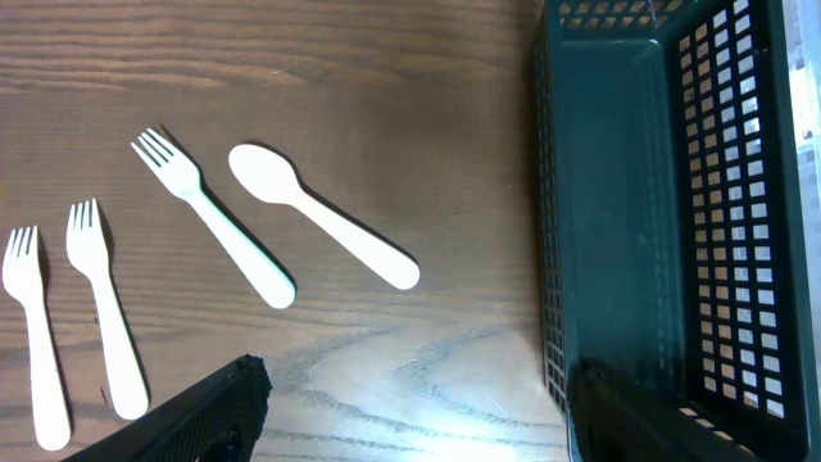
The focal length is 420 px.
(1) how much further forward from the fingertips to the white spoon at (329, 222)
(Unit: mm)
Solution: 204 millimeters
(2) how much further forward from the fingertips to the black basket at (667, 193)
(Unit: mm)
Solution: 213 millimeters
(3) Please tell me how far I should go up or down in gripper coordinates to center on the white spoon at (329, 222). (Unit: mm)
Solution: 55 millimeters down
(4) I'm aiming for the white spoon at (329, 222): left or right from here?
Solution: Left
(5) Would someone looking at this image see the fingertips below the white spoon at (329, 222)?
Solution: Yes
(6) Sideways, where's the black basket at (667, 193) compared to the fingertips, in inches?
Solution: 7 inches to the right
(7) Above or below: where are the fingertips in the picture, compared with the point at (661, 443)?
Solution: Above
